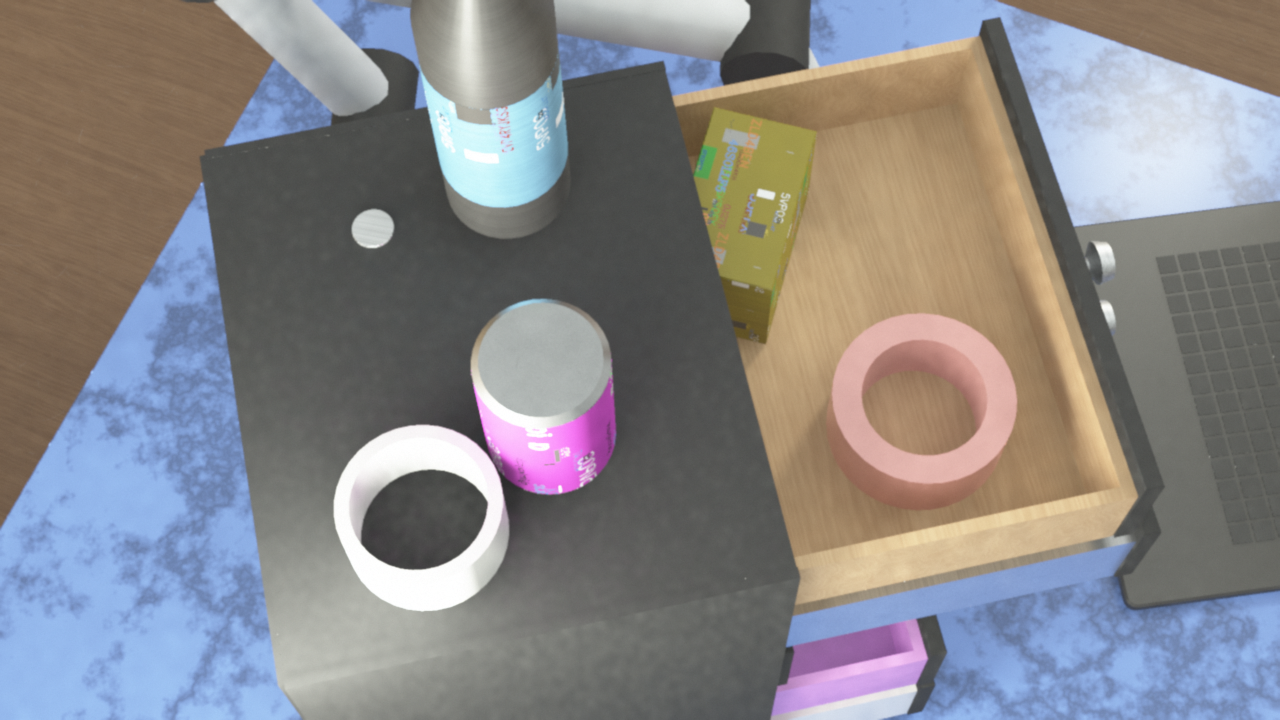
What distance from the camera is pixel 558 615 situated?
108.3 centimetres

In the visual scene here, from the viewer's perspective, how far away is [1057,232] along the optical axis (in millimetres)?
1185

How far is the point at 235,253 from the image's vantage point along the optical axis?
1176 mm

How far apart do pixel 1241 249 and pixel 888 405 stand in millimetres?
603

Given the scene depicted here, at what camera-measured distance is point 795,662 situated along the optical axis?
1.457 metres

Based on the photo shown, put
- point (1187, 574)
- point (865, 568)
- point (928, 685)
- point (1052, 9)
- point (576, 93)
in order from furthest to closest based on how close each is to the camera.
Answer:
point (1052, 9) → point (1187, 574) → point (928, 685) → point (576, 93) → point (865, 568)

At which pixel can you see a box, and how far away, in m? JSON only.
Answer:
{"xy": [753, 209], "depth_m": 1.197}

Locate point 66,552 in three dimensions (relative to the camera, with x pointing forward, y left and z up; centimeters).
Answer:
(160.8, 47.2, -15.8)

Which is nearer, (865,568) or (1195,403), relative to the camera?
(865,568)

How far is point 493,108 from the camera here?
1040 mm

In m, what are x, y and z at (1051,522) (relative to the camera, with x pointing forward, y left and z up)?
(1.142, -0.240, -0.095)

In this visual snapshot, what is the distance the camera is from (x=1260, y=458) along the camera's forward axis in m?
1.616

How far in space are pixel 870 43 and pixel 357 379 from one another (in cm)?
81.5

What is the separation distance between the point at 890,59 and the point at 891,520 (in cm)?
29.6

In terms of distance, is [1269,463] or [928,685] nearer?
[928,685]

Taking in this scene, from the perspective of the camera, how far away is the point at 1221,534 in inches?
62.62

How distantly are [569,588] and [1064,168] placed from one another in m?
0.831

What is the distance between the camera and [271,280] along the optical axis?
3.832 feet
